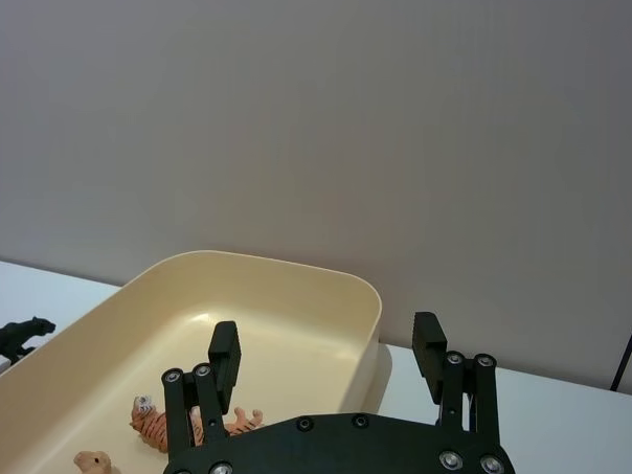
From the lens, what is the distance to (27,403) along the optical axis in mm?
319

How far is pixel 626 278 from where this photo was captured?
1.005 ft

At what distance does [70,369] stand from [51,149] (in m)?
0.256

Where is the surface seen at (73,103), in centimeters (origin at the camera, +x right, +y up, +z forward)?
(-24.6, 13.6, 41.7)

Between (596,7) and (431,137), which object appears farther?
(431,137)

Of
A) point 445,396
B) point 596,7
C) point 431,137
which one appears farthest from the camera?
point 431,137

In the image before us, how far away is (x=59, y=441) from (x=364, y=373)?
0.850 ft

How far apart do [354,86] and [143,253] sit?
12.99 inches

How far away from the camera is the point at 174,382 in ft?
0.478

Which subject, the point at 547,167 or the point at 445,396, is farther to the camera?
the point at 547,167

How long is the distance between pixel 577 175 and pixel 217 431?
0.284 metres

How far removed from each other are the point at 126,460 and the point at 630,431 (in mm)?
397

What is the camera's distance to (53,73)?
16.04 inches

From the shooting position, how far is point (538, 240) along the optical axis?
316 millimetres

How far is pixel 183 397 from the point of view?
0.142 metres

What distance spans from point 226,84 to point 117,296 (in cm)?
22.0

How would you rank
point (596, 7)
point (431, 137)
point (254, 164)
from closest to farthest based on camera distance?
1. point (596, 7)
2. point (431, 137)
3. point (254, 164)

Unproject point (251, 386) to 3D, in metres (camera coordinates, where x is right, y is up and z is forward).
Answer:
(-0.060, -0.140, 0.383)

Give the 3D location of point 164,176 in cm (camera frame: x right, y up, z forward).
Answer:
(-15.5, 6.2, 42.3)

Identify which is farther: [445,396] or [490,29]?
[490,29]

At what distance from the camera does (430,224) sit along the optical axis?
1.125 ft

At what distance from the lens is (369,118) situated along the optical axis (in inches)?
12.50

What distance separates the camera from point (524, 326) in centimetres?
35.7
